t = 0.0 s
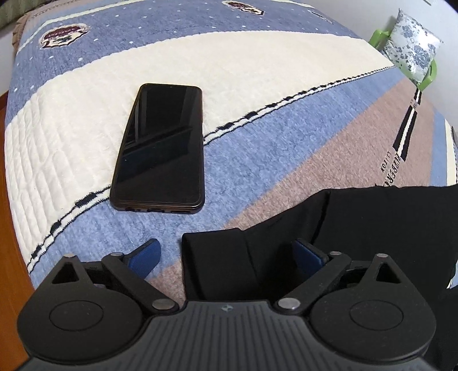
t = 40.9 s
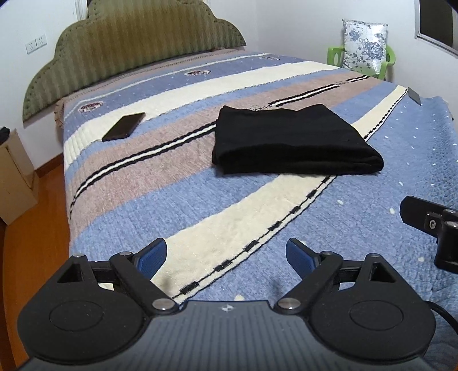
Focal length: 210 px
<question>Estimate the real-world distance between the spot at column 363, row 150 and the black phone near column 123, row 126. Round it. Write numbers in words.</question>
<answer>fifty-three centimetres</answer>
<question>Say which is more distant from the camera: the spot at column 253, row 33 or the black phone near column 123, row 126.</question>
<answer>the spot at column 253, row 33</answer>
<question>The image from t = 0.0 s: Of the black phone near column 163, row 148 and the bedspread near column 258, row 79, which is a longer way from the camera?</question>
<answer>the bedspread</answer>
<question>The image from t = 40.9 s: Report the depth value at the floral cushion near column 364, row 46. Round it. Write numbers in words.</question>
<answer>one hundred thirteen centimetres</answer>
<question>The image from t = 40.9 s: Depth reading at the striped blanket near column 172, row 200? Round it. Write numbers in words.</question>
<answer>twenty-seven centimetres</answer>
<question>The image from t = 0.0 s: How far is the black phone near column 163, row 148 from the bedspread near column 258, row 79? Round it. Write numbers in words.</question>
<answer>nineteen centimetres</answer>
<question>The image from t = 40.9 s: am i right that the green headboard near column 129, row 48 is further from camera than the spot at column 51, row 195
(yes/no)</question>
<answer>yes</answer>
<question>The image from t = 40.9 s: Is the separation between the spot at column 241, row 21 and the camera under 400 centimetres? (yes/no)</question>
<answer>yes</answer>
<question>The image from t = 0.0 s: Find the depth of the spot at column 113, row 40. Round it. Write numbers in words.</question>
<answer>twenty-eight centimetres</answer>
